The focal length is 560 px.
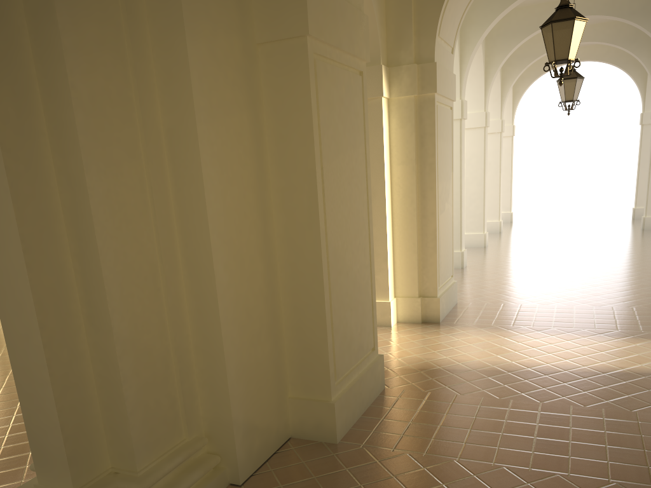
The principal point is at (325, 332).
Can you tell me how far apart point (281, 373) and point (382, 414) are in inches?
51.2

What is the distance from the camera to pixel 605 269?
42.0ft

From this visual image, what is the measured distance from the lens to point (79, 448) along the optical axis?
3886mm

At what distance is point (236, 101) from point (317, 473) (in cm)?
314

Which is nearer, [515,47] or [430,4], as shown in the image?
[430,4]

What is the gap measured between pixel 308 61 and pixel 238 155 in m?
0.96

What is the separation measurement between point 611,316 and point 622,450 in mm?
4718

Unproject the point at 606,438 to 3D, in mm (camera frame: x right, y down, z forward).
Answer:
(2578, 968, 5115)

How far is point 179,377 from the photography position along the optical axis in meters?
4.39

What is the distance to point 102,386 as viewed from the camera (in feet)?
13.0

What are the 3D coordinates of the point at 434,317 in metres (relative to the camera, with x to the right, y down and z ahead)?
(1.82, -0.26, 9.30)

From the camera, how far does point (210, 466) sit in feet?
15.0

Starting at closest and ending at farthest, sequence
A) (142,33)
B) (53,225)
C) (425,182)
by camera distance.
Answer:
1. (53,225)
2. (142,33)
3. (425,182)

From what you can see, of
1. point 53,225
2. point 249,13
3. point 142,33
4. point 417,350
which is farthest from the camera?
point 417,350

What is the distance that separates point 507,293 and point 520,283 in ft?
3.44

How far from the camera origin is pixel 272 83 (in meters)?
4.67

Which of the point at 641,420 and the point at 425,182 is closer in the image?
the point at 641,420

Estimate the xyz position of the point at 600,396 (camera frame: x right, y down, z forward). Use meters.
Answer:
(2.97, 0.69, 6.02)

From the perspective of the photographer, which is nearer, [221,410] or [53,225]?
[53,225]

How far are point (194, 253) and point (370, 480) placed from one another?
235 centimetres

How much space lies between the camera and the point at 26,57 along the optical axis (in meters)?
3.37

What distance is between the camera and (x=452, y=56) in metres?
9.31

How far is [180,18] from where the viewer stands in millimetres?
3769
